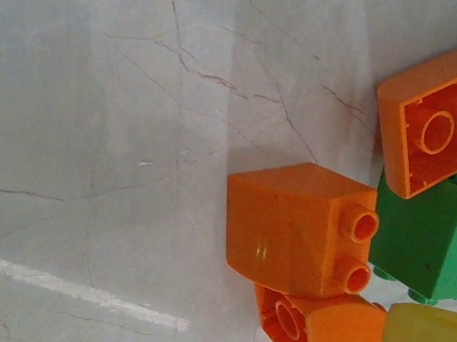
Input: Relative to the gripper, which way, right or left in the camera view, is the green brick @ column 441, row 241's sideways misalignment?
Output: right
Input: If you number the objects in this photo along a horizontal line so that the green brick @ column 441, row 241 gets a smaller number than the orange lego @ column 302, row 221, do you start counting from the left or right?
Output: right
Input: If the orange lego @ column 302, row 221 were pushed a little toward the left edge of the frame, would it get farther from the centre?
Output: no
